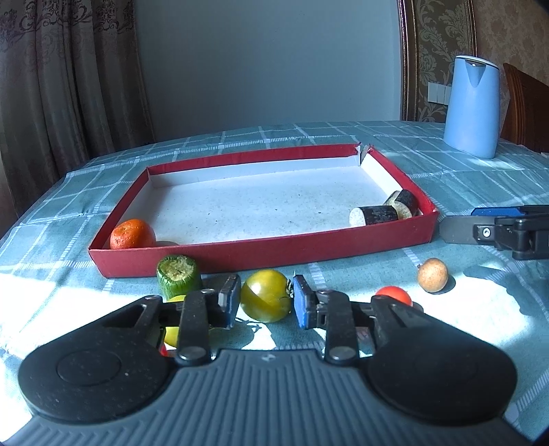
Q: i need the depth for the checked counter seen at (446, 178)
A: 31.5 cm.
Q: Tell me the distance from the viewpoint to the red tray seen at (261, 254).
A: 19.1 cm.
Q: What distance separates the orange seen at (132, 233) from the camera?
A: 19.9 cm.
Q: Is the blue kettle seen at (472, 106) at a shallower depth than the green-yellow tomato seen at (266, 295)? (yes/no)
A: No.
Q: Where along the depth axis is the spot at (263, 398), counting from the camera?
A: 4.5 cm.
Q: How far are the checked counter seen at (446, 178) and the green-yellow tomato seen at (266, 295) from each other?
A: 33.7 cm.
Q: Depth comparison between the spot at (466, 285) and the spot at (365, 22): which is farther?
A: The spot at (365, 22).
Q: Seen from the camera, which is farther off, the spot at (353, 134) or the tan round fruit seen at (433, 274)?
A: The spot at (353, 134).
